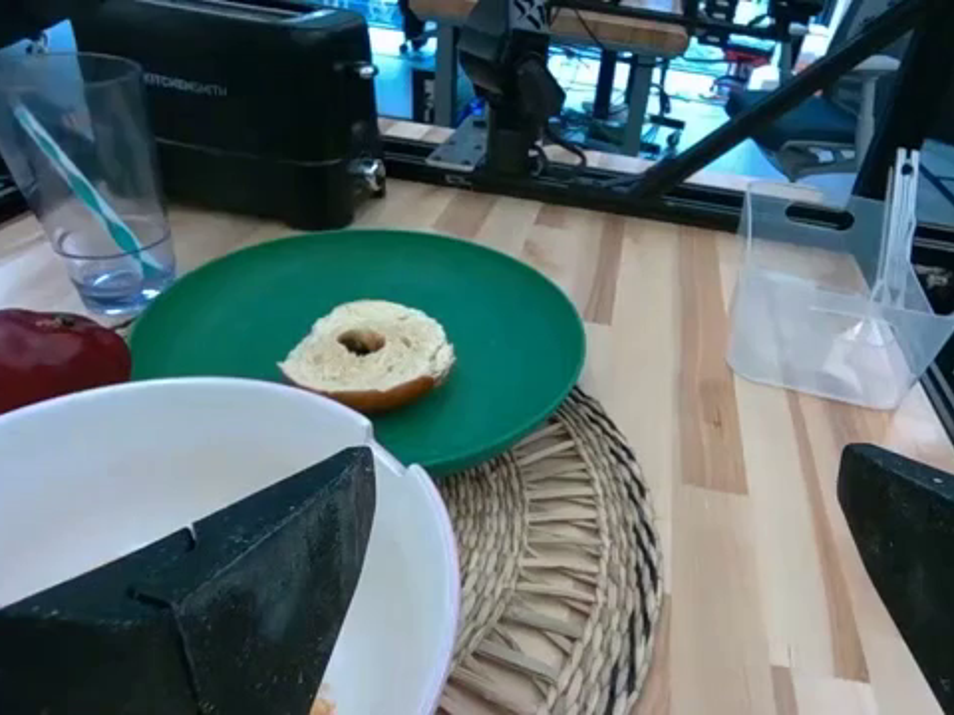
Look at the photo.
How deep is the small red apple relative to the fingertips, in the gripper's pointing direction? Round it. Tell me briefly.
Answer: Roughly 15 cm ahead of the tips.
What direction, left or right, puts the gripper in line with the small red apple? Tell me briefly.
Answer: Left, no doubt.
